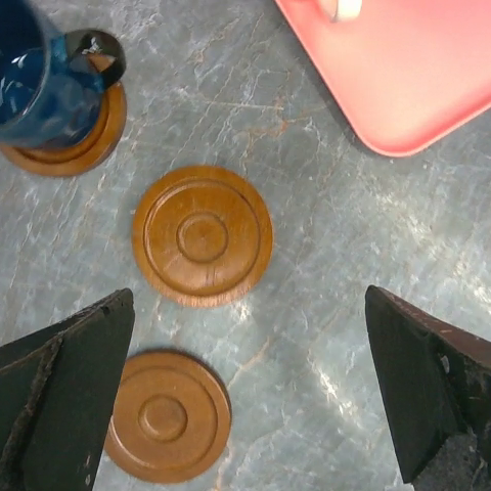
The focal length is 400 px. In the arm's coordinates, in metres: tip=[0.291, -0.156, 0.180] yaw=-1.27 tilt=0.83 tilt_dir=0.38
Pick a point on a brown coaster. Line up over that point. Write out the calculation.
Brown coaster: pixel (203, 227)
Spot straight below the gripper: (266, 264)
Error right in the picture ≈ -0.049 m
Error up in the picture ≈ 0.028 m
Picture right, in the arm's axes = (cos(yaw), sin(yaw)) = (cos(-1.27), sin(-1.27)) = (0.296, -0.955)
Picture up, in the arm's axes = (-sin(yaw), cos(yaw)) = (0.955, 0.296)
Move = error right × picture right + error up × picture up = -0.049 × (0.296, -0.955) + 0.028 × (0.955, 0.296) = (0.012, 0.055) m
Goal = tip + move = (0.291, -0.156) + (0.012, 0.055) = (0.303, -0.101) m
Length of the move = √(0.012² + 0.055²) = 0.056 m
Lined up already (within 0.02 m)? 0.056 ≥ 0.02, so no
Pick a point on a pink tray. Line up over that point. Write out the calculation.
Pink tray: pixel (412, 69)
Spot straight below the gripper: (266, 264)
Error right in the picture ≈ 0.110 m
Error up in the picture ≈ 0.147 m
Picture right, in the arm's axes = (cos(yaw), sin(yaw)) = (cos(-1.27), sin(-1.27)) = (0.296, -0.955)
Picture up, in the arm's axes = (-sin(yaw), cos(yaw)) = (0.955, 0.296)
Move = error right × picture right + error up × picture up = 0.110 × (0.296, -0.955) + 0.147 × (0.955, 0.296) = (0.173, -0.062) m
Goal = tip + move = (0.291, -0.156) + (0.173, -0.062) = (0.464, -0.218) m
Length of the move = √(0.173² + (-0.062)²) = 0.184 m
Lined up already (within 0.02 m)? 0.184 ≥ 0.02, so no
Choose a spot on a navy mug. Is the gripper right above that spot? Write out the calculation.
Navy mug: pixel (9, 81)
Spot straight below the gripper: (266, 264)
Error right in the picture ≈ -0.184 m
Error up in the picture ≈ 0.133 m
Picture right, in the arm's axes = (cos(yaw), sin(yaw)) = (cos(-1.27), sin(-1.27)) = (0.296, -0.955)
Picture up, in the arm's axes = (-sin(yaw), cos(yaw)) = (0.955, 0.296)
Move = error right × picture right + error up × picture up = -0.184 × (0.296, -0.955) + 0.133 × (0.955, 0.296) = (0.073, 0.215) m
Goal = tip + move = (0.291, -0.156) + (0.073, 0.215) = (0.364, 0.059) m
Length of the move = √(0.073² + 0.215²) = 0.227 m
Lined up (within 0.02 m)? 0.227 ≥ 0.02, so no
